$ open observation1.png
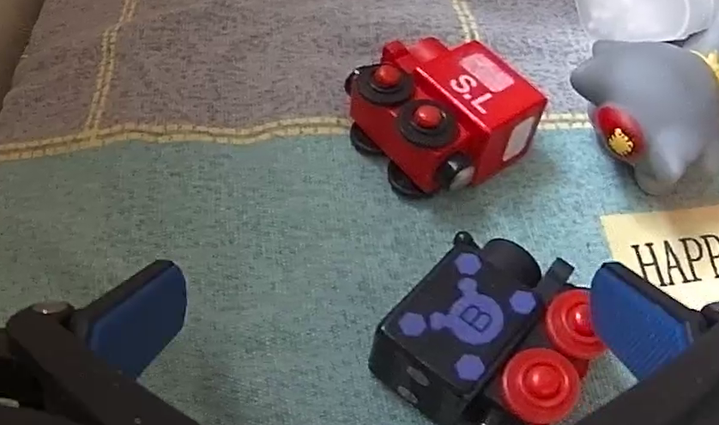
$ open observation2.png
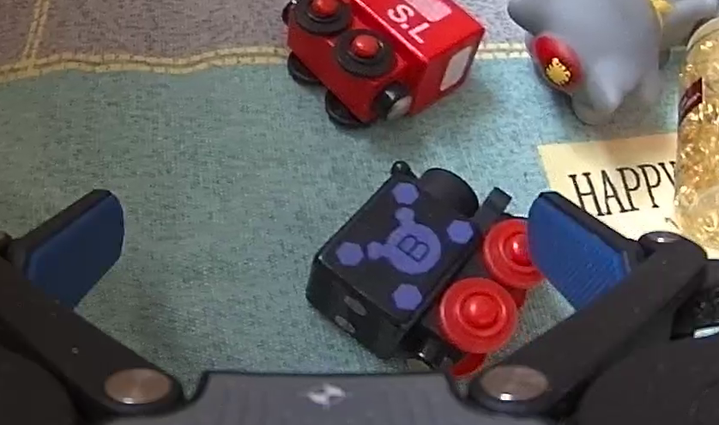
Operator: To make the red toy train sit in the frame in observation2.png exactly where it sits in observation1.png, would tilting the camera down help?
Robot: no
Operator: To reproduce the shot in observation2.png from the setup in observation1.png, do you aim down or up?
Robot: down
